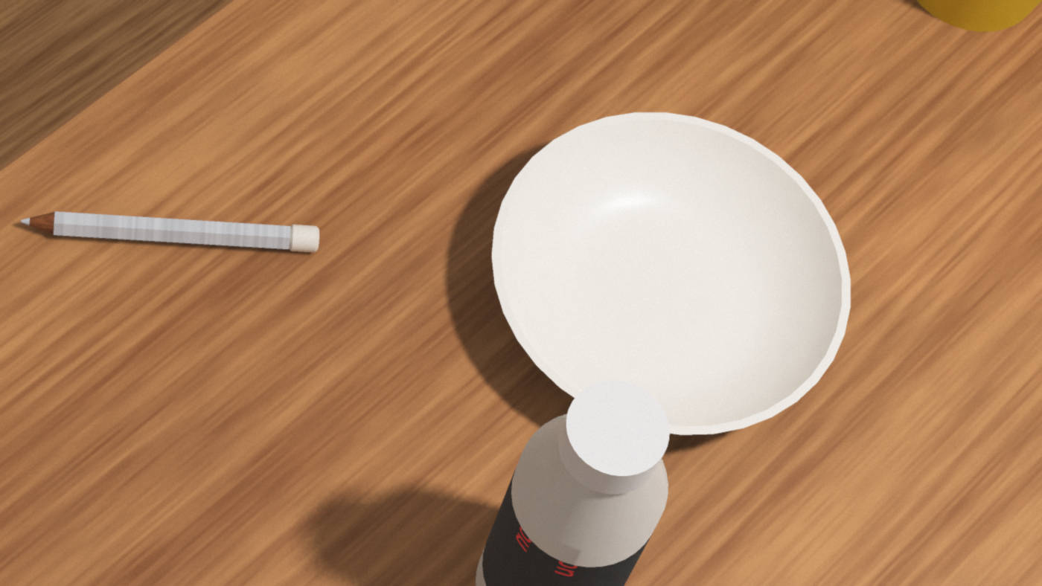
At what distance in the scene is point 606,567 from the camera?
2.484ft

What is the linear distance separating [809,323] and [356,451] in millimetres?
163

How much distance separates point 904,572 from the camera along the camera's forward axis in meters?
0.85

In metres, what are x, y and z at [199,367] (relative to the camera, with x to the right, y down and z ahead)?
(-0.107, 0.025, 0.845)

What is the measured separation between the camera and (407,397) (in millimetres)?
852

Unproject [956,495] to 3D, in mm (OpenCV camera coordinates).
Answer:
(149, 70, 869)

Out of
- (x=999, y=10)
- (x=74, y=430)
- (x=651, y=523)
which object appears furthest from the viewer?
(x=999, y=10)

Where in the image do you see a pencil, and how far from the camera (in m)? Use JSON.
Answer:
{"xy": [178, 230], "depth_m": 0.858}

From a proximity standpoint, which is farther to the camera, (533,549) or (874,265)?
(874,265)

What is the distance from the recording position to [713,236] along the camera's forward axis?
897 millimetres

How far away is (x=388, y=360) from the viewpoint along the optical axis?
33.77 inches

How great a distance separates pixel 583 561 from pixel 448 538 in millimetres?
91

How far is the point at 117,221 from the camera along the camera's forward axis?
856 mm

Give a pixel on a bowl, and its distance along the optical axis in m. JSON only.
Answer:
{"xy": [673, 268], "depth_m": 0.888}

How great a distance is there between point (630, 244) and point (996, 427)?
14.3 centimetres

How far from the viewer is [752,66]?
36.98 inches

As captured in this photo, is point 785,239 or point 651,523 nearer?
point 651,523

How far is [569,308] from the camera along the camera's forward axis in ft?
2.87

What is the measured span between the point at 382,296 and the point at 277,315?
37 mm
